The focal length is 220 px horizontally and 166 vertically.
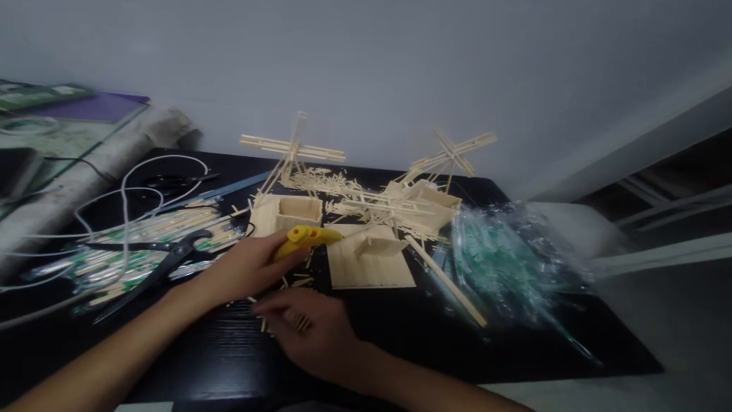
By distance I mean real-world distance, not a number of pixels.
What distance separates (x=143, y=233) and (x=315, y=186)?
361mm

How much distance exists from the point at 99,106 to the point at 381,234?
31.91 inches

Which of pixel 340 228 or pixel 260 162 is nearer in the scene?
pixel 340 228

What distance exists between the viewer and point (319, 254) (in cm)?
41.4

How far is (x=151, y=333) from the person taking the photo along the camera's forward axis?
184mm

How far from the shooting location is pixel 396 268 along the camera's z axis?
1.434 ft

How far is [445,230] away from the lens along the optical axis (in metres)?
0.545

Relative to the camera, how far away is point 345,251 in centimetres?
43.1

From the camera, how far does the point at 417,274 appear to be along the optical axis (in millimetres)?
447

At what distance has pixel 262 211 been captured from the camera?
0.441 metres

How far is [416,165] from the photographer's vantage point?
54.4cm

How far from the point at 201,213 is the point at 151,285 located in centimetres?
17.7

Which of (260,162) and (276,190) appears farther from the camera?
(260,162)

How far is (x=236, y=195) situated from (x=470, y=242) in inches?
19.98

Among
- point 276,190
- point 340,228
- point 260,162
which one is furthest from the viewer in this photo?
point 260,162

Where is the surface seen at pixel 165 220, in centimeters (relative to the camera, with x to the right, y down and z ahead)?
(-36.6, 3.5, 35.5)

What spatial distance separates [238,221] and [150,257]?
0.499 feet

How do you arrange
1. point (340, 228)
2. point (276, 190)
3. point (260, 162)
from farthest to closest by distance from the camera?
point (260, 162) > point (276, 190) > point (340, 228)

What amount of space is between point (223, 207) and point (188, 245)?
0.131 meters

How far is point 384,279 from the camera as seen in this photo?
41.0cm

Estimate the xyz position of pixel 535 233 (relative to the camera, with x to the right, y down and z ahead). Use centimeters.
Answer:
(39.4, 8.5, 61.6)

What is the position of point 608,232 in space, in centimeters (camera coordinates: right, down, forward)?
(110.4, 16.3, 126.2)
